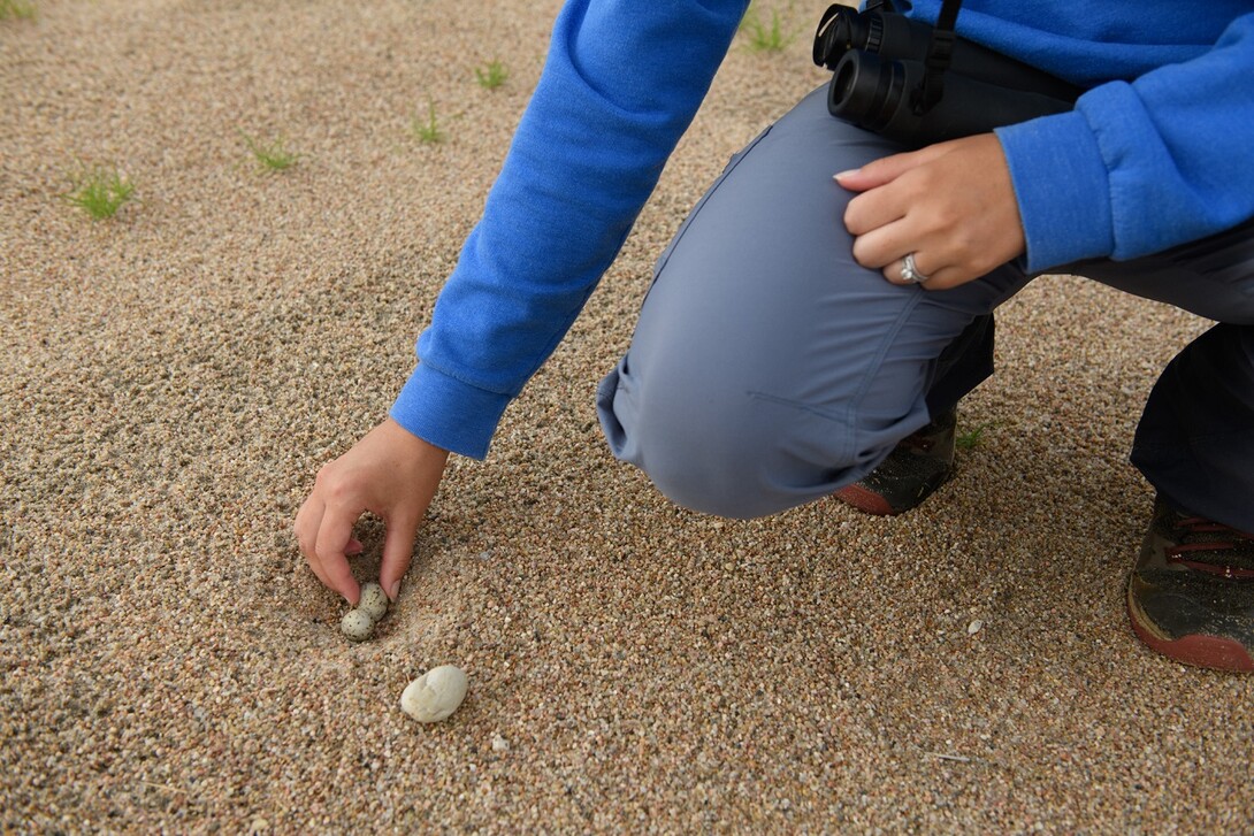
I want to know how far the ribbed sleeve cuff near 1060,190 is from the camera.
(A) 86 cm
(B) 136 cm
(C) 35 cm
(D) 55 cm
(A)

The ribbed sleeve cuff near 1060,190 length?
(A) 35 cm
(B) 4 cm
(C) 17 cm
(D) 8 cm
(D)

